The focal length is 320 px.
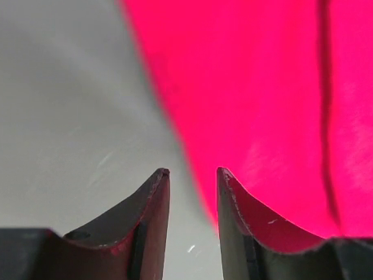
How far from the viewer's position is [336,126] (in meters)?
0.182

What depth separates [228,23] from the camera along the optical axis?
15.3 centimetres

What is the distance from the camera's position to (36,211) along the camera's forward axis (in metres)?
0.192

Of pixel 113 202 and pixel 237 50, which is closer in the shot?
pixel 237 50

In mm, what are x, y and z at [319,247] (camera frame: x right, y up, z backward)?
(15, -12, -35)

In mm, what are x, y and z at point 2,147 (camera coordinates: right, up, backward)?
(-100, -4, -173)

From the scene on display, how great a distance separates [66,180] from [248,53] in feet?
0.406

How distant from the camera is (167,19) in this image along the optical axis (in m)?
0.149

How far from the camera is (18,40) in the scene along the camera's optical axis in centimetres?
15.3

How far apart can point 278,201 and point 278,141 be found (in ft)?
0.138

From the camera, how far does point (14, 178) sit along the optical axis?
181 millimetres

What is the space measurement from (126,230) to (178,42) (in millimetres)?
104

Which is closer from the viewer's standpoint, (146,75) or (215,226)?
(146,75)

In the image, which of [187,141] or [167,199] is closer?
[167,199]

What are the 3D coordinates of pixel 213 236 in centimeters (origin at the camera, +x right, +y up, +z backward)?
(1.8, -6.5, -21.5)

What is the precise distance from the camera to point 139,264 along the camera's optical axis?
0.071 m

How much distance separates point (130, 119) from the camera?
175mm

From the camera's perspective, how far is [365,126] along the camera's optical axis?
184 millimetres

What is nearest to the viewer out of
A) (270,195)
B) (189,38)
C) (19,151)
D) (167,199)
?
(167,199)

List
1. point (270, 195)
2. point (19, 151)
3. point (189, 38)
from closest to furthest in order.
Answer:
point (189, 38) < point (19, 151) < point (270, 195)

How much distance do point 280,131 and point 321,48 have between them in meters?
0.049

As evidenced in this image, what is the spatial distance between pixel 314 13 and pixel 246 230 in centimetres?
12.6
